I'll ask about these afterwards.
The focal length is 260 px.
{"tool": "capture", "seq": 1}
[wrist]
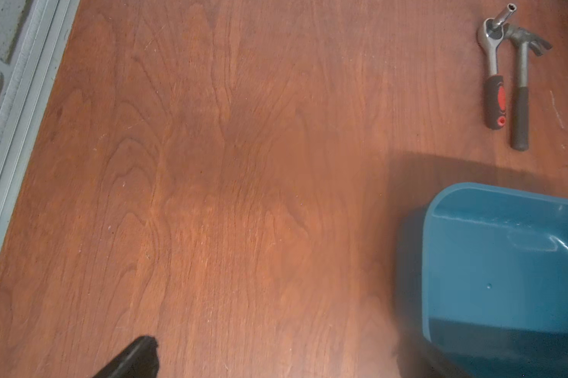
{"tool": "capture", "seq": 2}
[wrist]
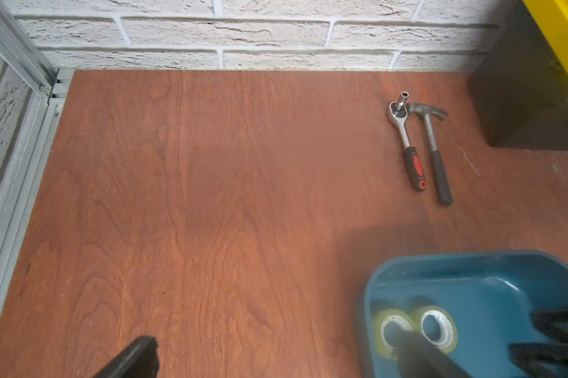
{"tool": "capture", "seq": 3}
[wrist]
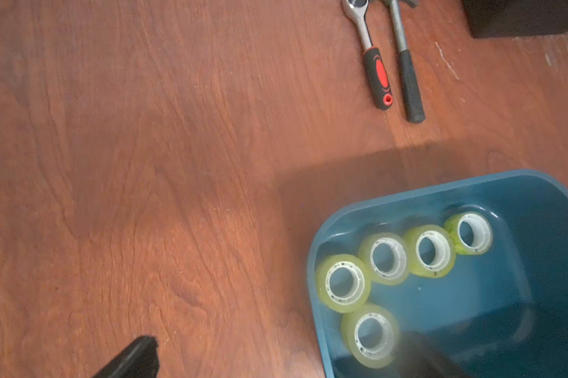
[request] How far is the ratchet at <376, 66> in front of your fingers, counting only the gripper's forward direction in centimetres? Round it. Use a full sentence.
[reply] Projected onto the approach axis, the distance from the fingertips to the ratchet at <376, 66> comes to 26 cm.
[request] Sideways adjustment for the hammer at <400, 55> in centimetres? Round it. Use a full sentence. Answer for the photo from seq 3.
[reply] The sideways correction needed to align the end effector with the hammer at <400, 55> is 14 cm right.
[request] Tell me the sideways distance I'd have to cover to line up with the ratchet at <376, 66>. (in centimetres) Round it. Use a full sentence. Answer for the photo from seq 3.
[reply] Measured left/right from the fingertips, the ratchet at <376, 66> sits 11 cm right.
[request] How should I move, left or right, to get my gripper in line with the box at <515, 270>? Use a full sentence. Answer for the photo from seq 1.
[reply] With respect to the fingers, the box at <515, 270> is located on the right.
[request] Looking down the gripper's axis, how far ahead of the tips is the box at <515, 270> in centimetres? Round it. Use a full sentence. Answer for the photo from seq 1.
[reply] Looking down the gripper's axis, the fingertips are behind the box at <515, 270> by 16 cm.
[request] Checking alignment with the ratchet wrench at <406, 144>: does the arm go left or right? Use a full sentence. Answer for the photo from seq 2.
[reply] The lateral correction needed for the ratchet wrench at <406, 144> is to the right.
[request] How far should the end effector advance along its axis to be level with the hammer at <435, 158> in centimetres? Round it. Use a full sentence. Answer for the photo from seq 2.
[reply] The fingertips would draw level with the hammer at <435, 158> after a forward move of 31 cm.
